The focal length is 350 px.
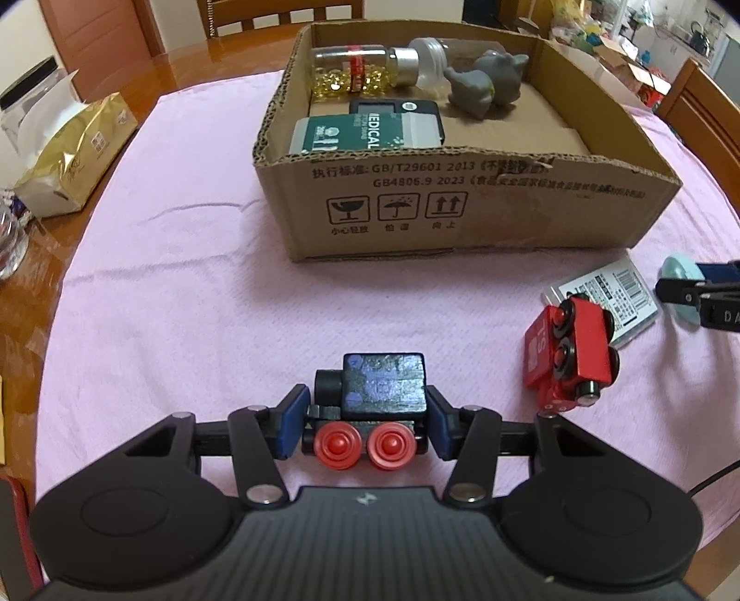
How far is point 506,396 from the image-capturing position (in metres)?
0.164

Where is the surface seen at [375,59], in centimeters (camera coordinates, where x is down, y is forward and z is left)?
(-21.1, 23.5, -0.8)

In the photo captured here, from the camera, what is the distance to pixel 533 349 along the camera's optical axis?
0.529ft

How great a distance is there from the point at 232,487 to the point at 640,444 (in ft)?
0.753

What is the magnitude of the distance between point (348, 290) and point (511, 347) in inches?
3.77

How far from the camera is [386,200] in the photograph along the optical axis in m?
0.157

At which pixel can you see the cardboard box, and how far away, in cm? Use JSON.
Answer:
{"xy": [463, 203], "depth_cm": 16.1}

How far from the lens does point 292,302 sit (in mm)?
188

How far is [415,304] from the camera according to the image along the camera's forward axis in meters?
0.187

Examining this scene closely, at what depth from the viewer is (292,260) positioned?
0.646 feet

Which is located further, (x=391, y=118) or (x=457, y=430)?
(x=391, y=118)

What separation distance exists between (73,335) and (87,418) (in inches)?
2.54

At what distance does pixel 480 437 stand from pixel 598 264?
0.186 metres

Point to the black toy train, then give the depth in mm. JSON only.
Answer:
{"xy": [370, 402], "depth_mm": 132}

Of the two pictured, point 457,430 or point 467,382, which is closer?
point 457,430

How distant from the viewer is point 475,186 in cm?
15.0

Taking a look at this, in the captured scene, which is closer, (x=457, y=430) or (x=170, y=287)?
(x=457, y=430)

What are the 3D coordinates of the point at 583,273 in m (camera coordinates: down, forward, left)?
(-0.025, 0.196, -0.145)

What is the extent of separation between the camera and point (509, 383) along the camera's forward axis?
0.167m
